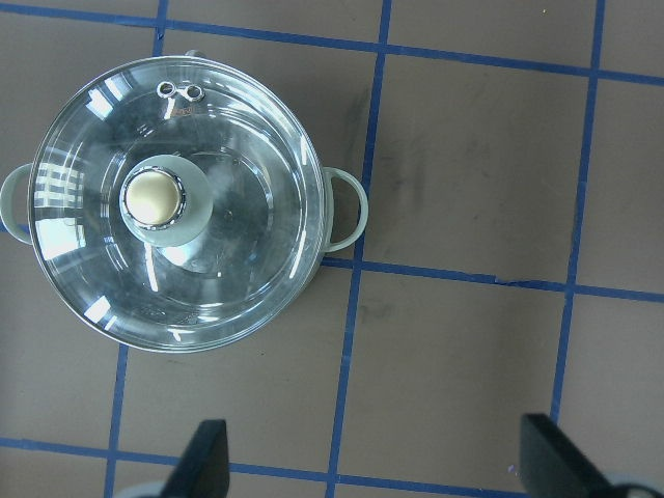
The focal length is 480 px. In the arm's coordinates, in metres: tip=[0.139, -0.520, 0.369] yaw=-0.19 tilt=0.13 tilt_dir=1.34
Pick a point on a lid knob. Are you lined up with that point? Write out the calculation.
Lid knob: at (153, 194)
Going straight down, the gripper lands at: (345, 312)
Error right in the picture ≈ -0.134 m
Error up in the picture ≈ 0.103 m
Picture right, in the arm's axes = (cos(yaw), sin(yaw)) = (cos(-0.19), sin(-0.19)) = (0.982, -0.189)
Picture up, in the arm's axes = (-sin(yaw), cos(yaw)) = (0.189, 0.982)
Move = error right × picture right + error up × picture up = -0.134 × (0.982, -0.189) + 0.103 × (0.189, 0.982) = (-0.112, 0.126) m
New position = tip + move = (0.139, -0.520) + (-0.112, 0.126) = (0.027, -0.394) m
Length of the move = √((-0.112)² + 0.126²) = 0.169 m
Lined up (within 0.02 m)? 0.169 ≥ 0.02, so no
